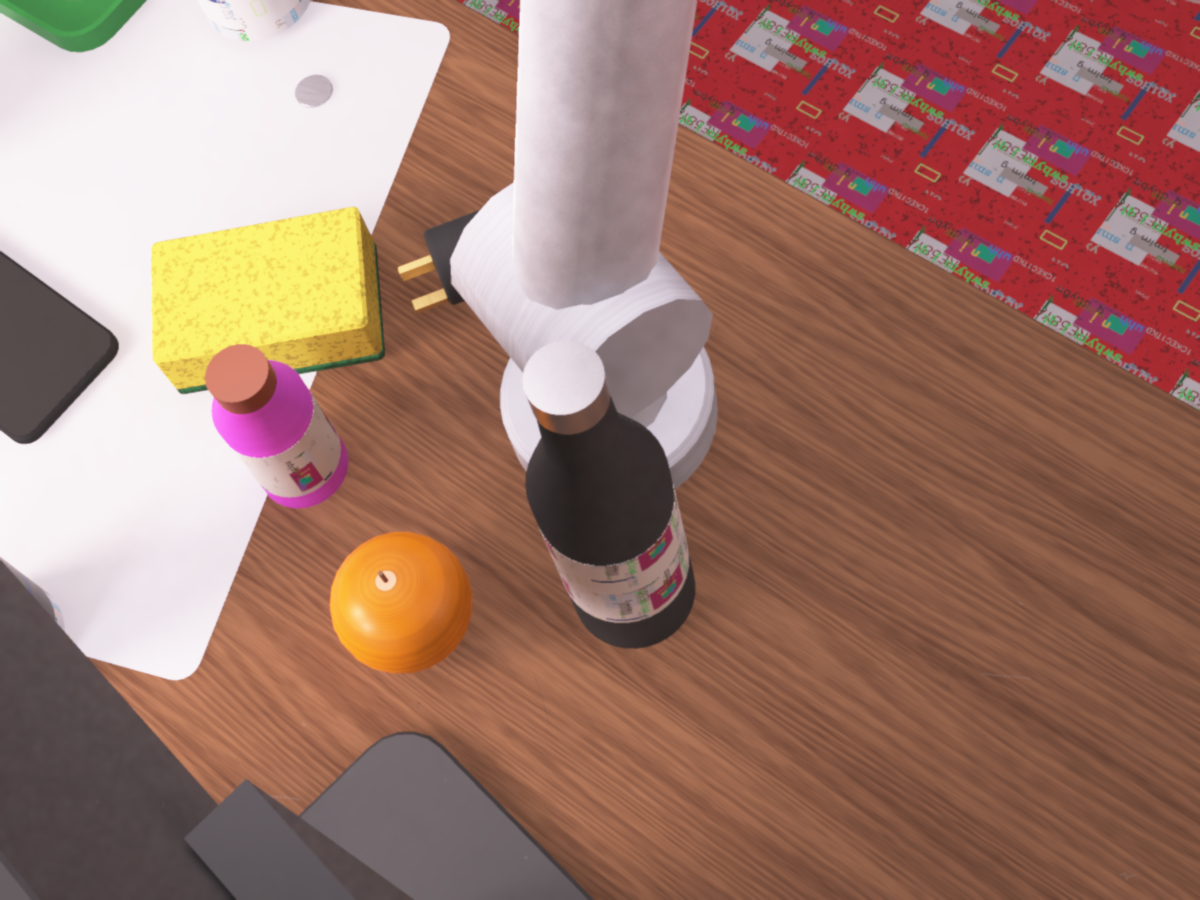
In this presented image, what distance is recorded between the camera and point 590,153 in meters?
0.62

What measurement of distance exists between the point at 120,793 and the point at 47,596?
37.8 centimetres

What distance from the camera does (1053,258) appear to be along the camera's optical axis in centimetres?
184.4

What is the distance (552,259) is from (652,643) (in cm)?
21.4

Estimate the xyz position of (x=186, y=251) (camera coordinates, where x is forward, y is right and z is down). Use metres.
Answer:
(0.881, -0.217, -0.104)

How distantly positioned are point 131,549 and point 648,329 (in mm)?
319

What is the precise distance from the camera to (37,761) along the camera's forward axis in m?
0.41

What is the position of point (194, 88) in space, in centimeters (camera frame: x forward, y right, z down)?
(97.5, -23.6, -21.0)

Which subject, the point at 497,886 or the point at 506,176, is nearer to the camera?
the point at 497,886

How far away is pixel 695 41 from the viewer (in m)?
2.03

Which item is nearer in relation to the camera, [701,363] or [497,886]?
[497,886]

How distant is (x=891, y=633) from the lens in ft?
2.59

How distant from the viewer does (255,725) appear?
31.92 inches

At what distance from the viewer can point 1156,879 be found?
0.73 meters

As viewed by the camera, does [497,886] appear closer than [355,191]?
Yes

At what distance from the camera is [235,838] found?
501 mm

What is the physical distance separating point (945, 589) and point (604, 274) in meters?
0.24

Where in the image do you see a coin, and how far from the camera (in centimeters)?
(313, 91), 96.0 centimeters
